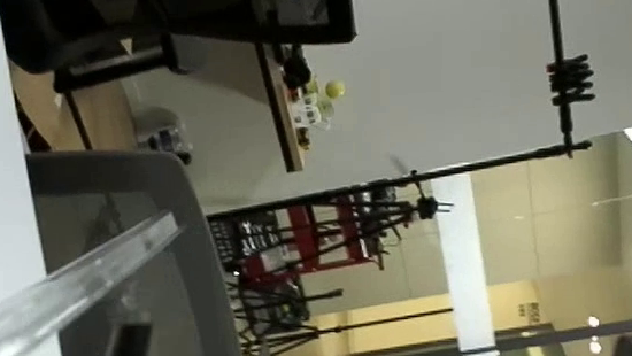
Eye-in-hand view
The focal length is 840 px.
- Camera-to-surface at (486,13) range?
Options: 11.0 ft | 5.9 ft
- 11.0 ft
- Is the surface at (175,69) less than 8 ft from the camera?
Options: No | Yes
- Yes
- Need the closer of the surface at (490,156) and the surface at (556,263) to the camera.
Options: the surface at (556,263) | the surface at (490,156)
- the surface at (490,156)
- Which is nearest the camera out of the surface at (614,302) and the surface at (220,209)?
Options: the surface at (220,209) | the surface at (614,302)
- the surface at (220,209)
